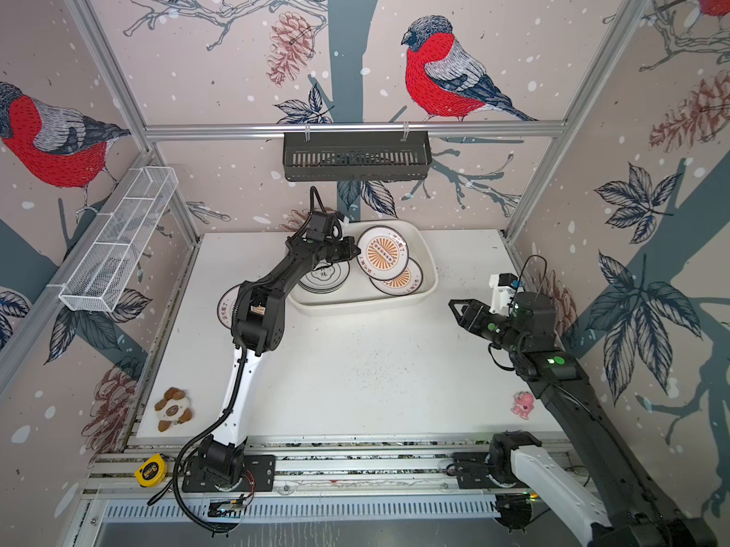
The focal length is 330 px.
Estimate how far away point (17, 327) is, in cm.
59.0
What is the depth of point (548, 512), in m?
0.699
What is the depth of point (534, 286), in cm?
113.3
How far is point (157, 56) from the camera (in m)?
0.824
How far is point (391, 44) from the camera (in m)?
0.816
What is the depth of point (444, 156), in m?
1.036
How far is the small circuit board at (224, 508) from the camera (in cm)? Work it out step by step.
Real size ~ 7.8 cm
Opposite edges: (207, 508), (242, 508)
Apparent size = 242 - 207 = 35 px
Distance = focal length * real size / apparent size = 330 * 7.8 / 35 = 73.5 cm
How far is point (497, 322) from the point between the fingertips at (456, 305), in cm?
13.0
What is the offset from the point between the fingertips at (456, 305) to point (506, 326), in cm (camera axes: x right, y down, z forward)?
5.0, 2.5, -13.4
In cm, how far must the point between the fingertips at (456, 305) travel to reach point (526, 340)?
21.6
